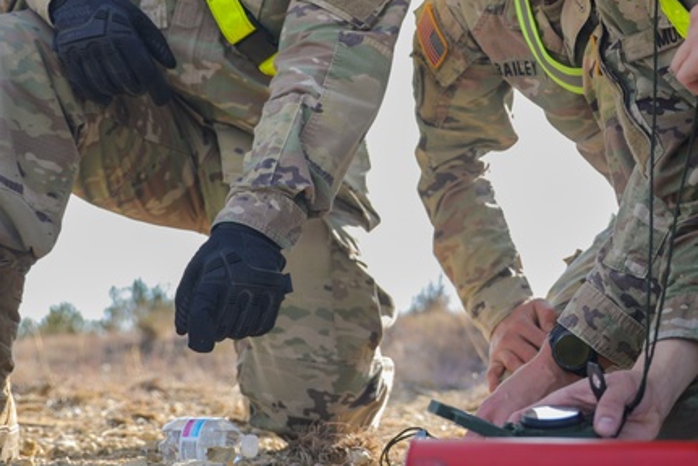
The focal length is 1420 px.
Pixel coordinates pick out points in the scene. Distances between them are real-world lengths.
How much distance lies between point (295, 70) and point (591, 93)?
0.90 m

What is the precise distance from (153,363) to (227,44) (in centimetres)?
533

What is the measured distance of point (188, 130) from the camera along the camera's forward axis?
5073 millimetres

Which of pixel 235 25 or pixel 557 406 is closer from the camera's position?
pixel 557 406

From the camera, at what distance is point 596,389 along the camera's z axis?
2.66m

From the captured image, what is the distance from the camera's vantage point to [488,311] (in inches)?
181

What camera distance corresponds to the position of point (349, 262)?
16.3 ft

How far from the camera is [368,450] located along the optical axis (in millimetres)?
4629

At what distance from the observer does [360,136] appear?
4.25m

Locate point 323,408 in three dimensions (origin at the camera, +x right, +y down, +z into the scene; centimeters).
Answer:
(-9, 60, 495)

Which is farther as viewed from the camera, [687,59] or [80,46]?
[80,46]

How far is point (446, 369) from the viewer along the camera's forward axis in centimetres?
976

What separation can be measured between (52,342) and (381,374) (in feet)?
22.7

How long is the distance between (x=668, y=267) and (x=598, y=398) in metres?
0.42

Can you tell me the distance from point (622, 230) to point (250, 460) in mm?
1609

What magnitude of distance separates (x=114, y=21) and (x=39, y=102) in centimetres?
33

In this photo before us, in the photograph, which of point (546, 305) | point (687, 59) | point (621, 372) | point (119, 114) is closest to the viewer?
point (687, 59)

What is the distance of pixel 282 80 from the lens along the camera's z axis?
4.21 m

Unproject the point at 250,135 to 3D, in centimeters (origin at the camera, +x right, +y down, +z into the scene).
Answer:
(-34, -34, 494)

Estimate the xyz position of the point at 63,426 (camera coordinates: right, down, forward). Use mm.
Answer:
(-1112, 756, 5760)

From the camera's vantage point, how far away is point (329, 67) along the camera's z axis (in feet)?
13.9

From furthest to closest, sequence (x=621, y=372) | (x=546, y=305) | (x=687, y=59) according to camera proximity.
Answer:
(x=546, y=305) > (x=621, y=372) > (x=687, y=59)

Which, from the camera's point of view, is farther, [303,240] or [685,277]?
[303,240]
